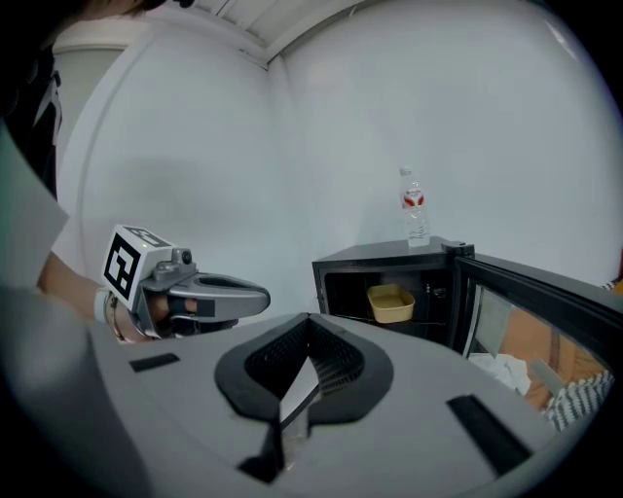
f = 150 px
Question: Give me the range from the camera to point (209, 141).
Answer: 50.2 cm, roughly.

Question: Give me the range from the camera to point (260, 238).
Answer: 68.2 cm, roughly.

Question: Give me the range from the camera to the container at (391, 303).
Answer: 40.0 cm, roughly.

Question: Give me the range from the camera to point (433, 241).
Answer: 37.1 cm, roughly.

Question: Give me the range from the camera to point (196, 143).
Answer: 45.6 cm, roughly.

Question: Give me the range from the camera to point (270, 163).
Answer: 77.1 cm, roughly.

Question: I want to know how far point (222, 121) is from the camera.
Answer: Estimated at 54.3 cm.

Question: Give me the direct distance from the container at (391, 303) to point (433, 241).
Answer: Around 22.9 cm.

